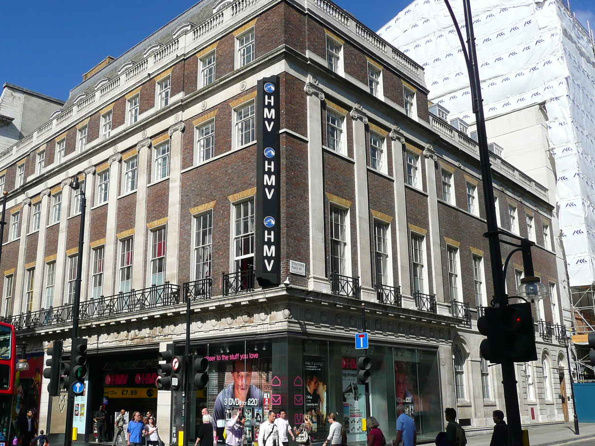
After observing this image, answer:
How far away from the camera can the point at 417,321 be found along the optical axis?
2503cm

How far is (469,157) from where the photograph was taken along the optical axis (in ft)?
109

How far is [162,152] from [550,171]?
30.3 metres

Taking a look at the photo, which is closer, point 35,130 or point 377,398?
point 377,398

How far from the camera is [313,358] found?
64.4 feet

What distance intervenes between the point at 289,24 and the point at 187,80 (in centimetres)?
575

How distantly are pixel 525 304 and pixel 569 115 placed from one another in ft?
137

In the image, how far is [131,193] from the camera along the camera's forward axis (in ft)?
88.7

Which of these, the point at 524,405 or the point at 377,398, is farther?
the point at 524,405

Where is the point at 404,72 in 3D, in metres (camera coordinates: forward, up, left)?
(29.07, 7.27, -5.14)

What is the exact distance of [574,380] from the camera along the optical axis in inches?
1563

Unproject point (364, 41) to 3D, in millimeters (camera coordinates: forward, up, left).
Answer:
(26405, 7962, -2905)

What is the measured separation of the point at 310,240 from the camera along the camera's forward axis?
2050cm

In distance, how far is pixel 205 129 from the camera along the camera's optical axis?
24386 millimetres

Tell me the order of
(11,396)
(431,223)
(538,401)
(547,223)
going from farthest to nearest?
1. (547,223)
2. (538,401)
3. (431,223)
4. (11,396)

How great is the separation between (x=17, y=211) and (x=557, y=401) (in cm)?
3486

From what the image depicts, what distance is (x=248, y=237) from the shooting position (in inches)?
829

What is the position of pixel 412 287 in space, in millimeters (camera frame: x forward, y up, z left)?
(25738, -2760, -4935)

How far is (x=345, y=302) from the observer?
2098 centimetres

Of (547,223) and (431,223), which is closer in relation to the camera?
(431,223)

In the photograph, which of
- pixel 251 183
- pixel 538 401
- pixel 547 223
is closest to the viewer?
pixel 251 183

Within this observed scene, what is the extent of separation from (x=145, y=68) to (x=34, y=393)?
17.8 metres

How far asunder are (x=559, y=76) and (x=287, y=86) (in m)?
34.0
